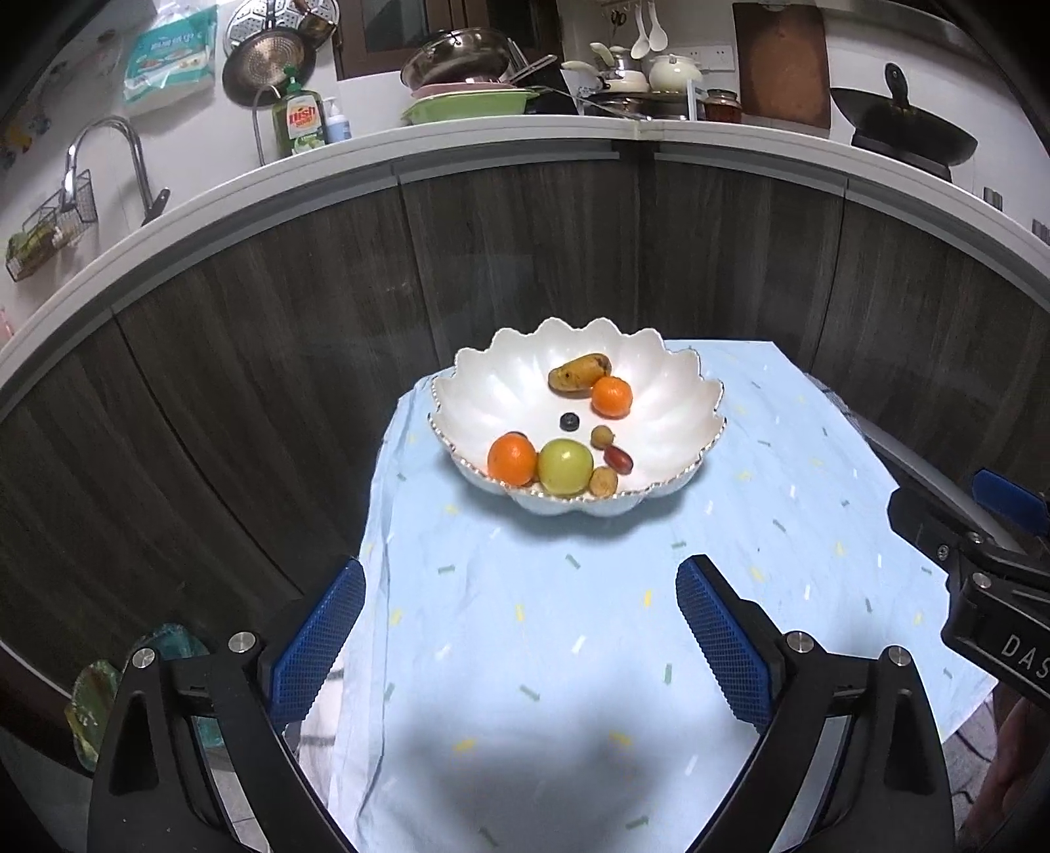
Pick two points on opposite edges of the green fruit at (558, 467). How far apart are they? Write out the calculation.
Actual span ≈ 4.7 cm
Edges: (537, 467), (593, 467)
Span in pixels = 593 - 537 = 56 px
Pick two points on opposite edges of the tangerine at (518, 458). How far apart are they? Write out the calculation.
Actual span ≈ 4.1 cm
Edges: (487, 455), (536, 461)
Span in pixels = √((536 - 487)² + (461 - 455)²) = 49 px
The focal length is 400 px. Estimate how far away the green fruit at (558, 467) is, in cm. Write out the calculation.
Depth = focal length · actual span / span in pixels = 400 · 4.7 / 56 = 33.6 cm
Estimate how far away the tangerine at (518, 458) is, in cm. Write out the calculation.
Depth = focal length · actual span / span in pixels = 400 · 4.1 / 49 = 33.5 cm
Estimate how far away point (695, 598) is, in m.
0.096
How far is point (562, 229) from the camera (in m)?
0.582
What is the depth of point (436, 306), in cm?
53.8
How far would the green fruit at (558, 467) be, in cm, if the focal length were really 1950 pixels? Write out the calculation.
Depth = focal length · actual span / span in pixels = 1950 · 4.7 / 56 = 163.7 cm
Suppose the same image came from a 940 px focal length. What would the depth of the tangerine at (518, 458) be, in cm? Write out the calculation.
Depth = focal length · actual span / span in pixels = 940 · 4.1 / 49 = 78.7 cm
